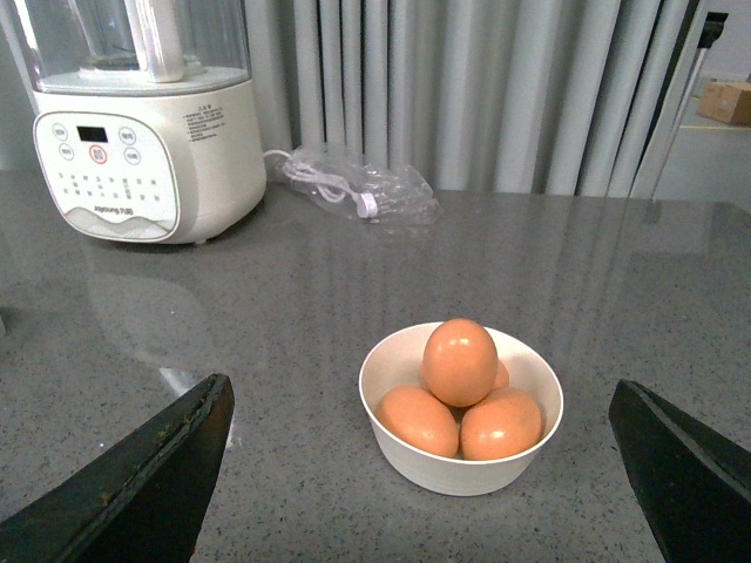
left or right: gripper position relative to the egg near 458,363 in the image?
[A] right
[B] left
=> B
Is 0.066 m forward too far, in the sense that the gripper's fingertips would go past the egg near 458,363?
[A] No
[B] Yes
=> A
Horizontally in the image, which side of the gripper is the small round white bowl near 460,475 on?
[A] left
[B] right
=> B
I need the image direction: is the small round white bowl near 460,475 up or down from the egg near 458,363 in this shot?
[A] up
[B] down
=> B
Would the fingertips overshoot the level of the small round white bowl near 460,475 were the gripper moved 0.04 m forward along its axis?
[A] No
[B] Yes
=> A
